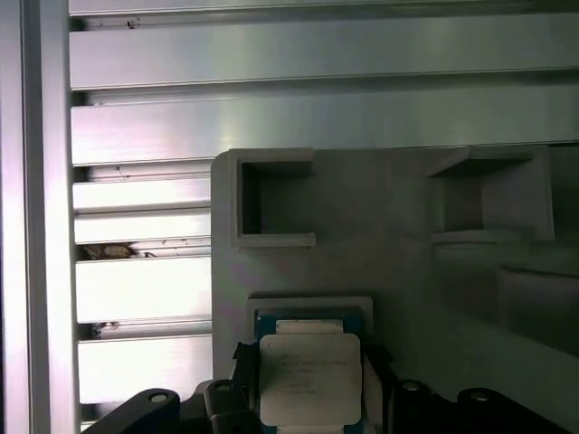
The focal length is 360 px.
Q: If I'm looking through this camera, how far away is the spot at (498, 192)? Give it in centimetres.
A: Approximately 16.3 centimetres.
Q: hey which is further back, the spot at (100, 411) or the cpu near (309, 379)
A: The spot at (100, 411).
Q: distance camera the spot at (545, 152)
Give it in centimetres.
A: Approximately 14.0 centimetres.
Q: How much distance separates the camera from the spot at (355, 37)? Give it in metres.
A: Approximately 0.187 metres.
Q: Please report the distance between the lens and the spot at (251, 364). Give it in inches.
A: Approximately 5.2 inches.
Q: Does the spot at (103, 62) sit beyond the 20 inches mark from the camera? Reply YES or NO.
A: NO.
